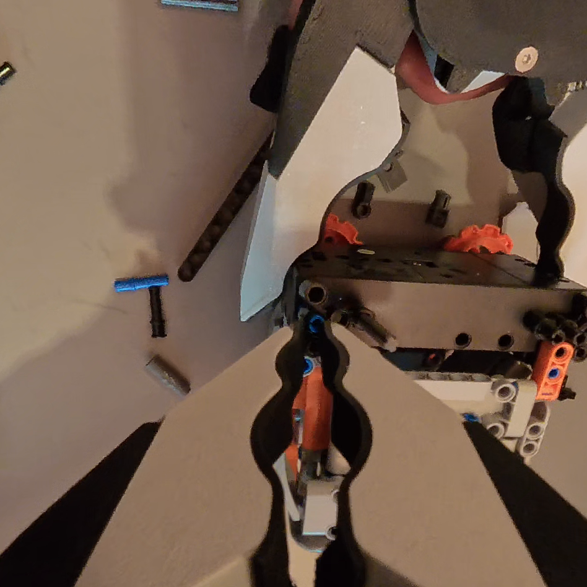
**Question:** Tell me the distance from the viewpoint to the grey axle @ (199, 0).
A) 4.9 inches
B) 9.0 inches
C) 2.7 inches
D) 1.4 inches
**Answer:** B

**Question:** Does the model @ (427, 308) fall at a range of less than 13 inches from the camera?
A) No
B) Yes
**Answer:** B

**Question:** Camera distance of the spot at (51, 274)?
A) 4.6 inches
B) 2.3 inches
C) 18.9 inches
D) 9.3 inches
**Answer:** D

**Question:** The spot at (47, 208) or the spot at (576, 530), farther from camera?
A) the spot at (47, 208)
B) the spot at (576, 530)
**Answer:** A

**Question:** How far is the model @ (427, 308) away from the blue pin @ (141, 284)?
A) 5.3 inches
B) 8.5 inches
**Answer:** A

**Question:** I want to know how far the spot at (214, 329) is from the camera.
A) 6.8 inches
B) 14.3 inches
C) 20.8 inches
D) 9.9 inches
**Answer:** D

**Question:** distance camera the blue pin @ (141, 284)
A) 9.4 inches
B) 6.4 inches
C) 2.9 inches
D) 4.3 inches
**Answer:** A

